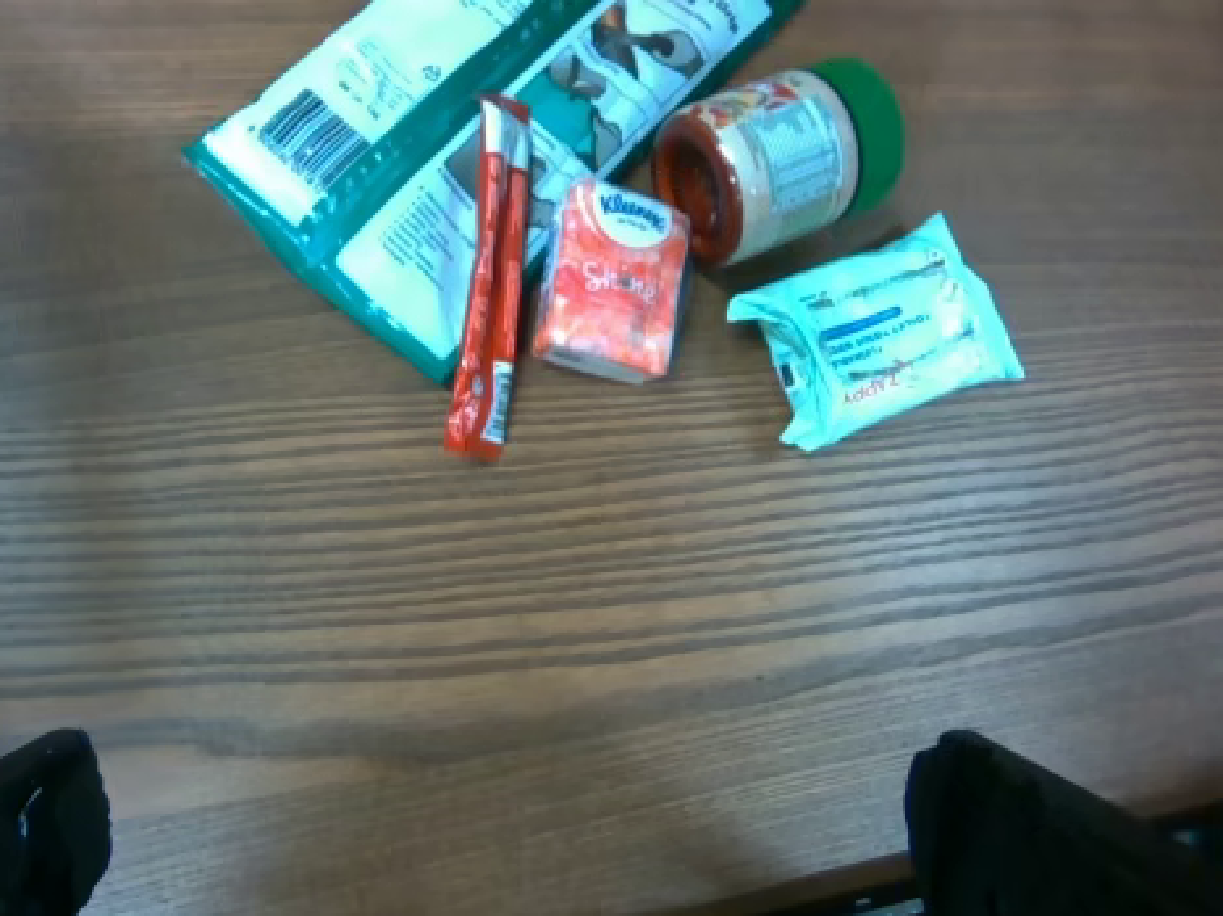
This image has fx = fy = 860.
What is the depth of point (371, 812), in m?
0.327
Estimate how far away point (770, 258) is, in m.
0.393
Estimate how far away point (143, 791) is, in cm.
31.4
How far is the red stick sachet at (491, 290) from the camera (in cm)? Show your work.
Real size: about 15.1 cm
Opposite edges: (473, 454), (514, 100)
Size in the image = sqrt((514 - 473)^2 + (454 - 100)^2) = 356 px
Depth = focal length * real size / size in the image = 860 * 15.1 / 356 = 36.5 cm
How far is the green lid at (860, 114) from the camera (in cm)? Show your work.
Real size: about 5.8 cm
Opposite edges: (845, 59), (883, 198)
Size in the image = sqrt((883 - 845)^2 + (198 - 59)^2) = 144 px
Depth = focal length * real size / size in the image = 860 * 5.8 / 144 = 34.6 cm
